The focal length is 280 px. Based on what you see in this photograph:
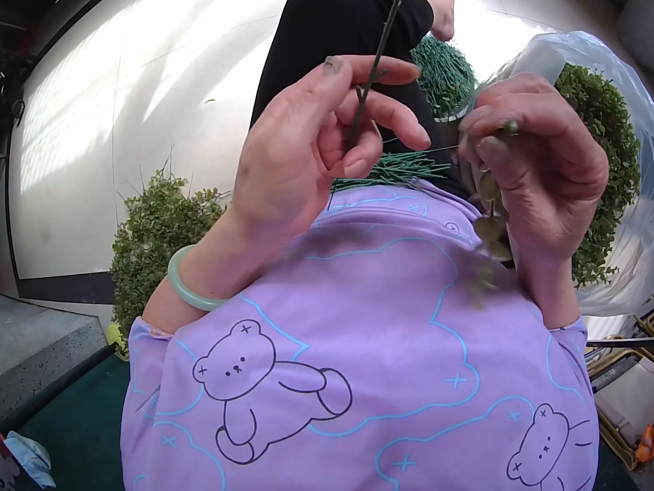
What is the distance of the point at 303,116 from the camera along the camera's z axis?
112 millimetres

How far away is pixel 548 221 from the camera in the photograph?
0.329ft

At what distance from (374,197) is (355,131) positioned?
5.05 inches

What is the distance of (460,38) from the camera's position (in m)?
0.609

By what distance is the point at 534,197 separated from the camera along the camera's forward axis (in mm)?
97

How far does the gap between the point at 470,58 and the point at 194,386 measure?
884 millimetres

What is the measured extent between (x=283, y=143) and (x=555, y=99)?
118 mm

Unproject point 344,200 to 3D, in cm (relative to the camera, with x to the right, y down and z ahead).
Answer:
(1.8, -4.5, 27.2)

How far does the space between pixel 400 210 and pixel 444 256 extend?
0.247ft

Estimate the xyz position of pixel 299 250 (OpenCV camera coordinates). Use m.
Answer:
(-0.022, 0.004, 0.224)

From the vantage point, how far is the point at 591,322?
0.729m

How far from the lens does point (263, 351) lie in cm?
16.0

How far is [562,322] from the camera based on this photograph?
0.657ft

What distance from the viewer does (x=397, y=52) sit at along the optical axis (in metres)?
0.236

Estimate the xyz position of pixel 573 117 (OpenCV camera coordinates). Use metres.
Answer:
(0.096, -0.050, 0.065)

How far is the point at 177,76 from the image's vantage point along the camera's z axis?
72.6cm
